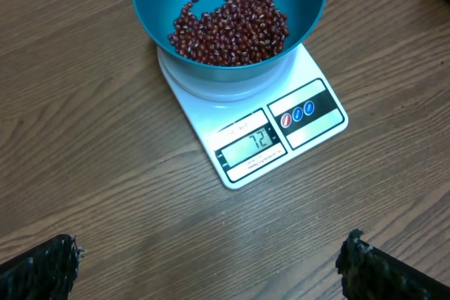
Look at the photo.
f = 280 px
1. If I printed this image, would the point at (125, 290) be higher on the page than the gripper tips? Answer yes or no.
no
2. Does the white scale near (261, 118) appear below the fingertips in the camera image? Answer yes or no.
no
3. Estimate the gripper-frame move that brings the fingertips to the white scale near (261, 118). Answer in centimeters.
right: 5.1 centimeters, down: 2.5 centimeters, forward: 21.0 centimeters
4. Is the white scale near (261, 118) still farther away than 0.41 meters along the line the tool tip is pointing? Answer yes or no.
no
